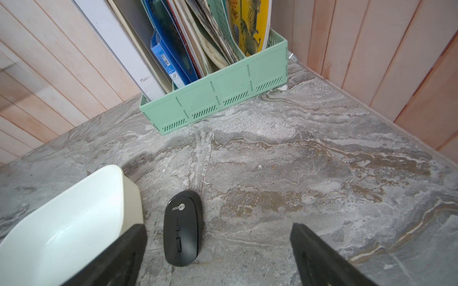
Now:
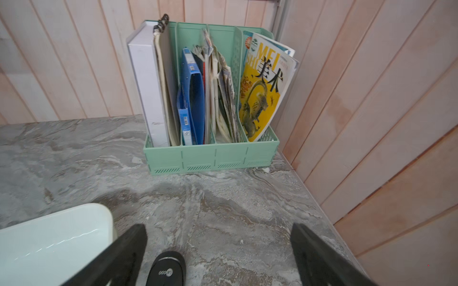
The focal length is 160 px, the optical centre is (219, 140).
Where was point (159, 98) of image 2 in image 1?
[132, 46]
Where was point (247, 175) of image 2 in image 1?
[259, 102]
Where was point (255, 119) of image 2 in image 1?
[254, 32]
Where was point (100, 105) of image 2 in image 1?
[111, 93]
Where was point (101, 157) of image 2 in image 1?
[121, 135]
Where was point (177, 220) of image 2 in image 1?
[190, 165]
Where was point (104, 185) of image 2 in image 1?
[126, 155]
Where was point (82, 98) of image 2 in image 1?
[94, 92]
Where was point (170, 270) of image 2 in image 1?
[182, 205]
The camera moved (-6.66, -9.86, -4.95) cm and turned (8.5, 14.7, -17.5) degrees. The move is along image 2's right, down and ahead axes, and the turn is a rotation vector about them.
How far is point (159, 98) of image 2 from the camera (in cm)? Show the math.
Same point in image 1: (132, 46)
Lens distortion: small, but non-square pixels can throw off triangulation
Depth ≈ 33.9 cm
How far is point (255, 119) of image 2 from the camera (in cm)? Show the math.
Same point in image 1: (254, 32)
Lens distortion: small, but non-square pixels can throw off triangulation
Depth ≈ 45.6 cm
